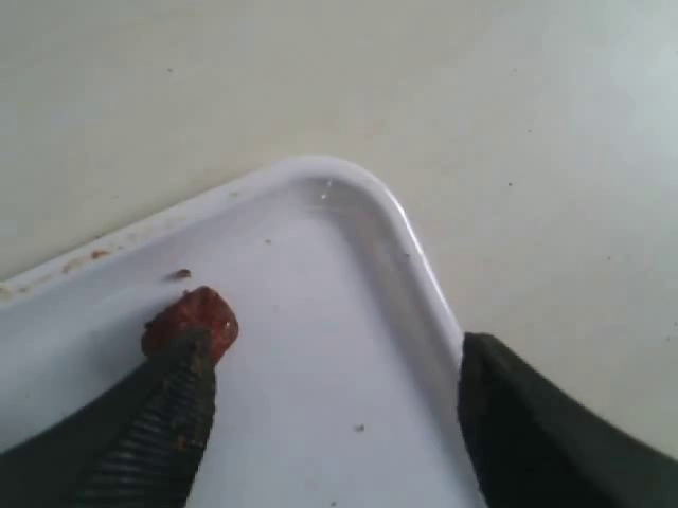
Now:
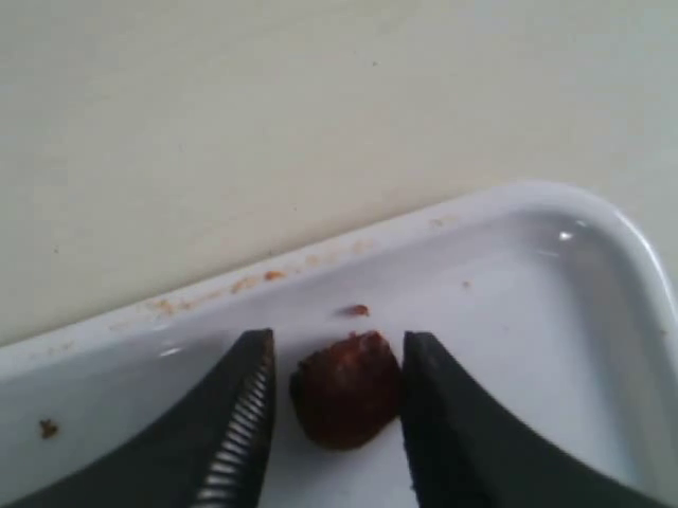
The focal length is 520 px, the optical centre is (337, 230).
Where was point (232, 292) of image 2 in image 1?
[63, 273]
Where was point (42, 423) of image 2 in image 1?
out of view
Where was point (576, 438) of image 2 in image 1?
[361, 345]
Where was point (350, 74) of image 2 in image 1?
[149, 78]
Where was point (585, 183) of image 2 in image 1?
[349, 154]
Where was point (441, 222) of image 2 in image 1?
[237, 195]
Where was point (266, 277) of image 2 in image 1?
[93, 256]
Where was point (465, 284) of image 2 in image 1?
[266, 241]
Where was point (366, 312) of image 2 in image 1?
[188, 275]
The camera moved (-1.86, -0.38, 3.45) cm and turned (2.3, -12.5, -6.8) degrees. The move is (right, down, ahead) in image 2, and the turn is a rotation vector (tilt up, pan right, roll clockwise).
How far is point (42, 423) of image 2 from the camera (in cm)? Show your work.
Same point in image 1: out of view, so can't triangulate
Depth by eye ~ 12.6 cm
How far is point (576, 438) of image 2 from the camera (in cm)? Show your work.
Same point in image 1: (361, 345)
Lens distortion: small
With the camera's turn undone = (361, 345) rotated by (-2.3, 12.5, 6.8) degrees = (462, 380)
Shift in x = 462 - 576 = -114 px
Pixels from centre = 462 - 337 = 125 px
Depth = (focal length * move right - pixels from centre * move ahead) / shift = (520 * (-1.86) - 125 * 3.45) / (-114) = (-967.2 - 431.25) / (-114) = -1398.45 / (-114) = 12.3 cm
